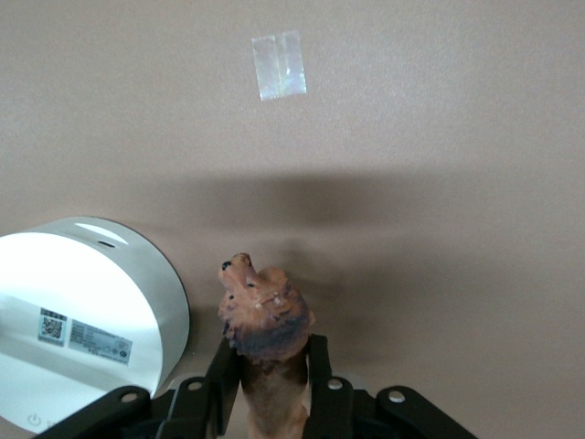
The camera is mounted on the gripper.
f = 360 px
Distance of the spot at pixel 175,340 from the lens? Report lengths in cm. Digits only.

19.6

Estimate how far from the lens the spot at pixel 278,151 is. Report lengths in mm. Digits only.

186

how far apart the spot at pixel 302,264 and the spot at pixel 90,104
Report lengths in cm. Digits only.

14.3

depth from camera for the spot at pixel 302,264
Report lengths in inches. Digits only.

7.8

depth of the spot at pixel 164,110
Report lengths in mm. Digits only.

185

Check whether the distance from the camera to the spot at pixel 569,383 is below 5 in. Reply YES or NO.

NO

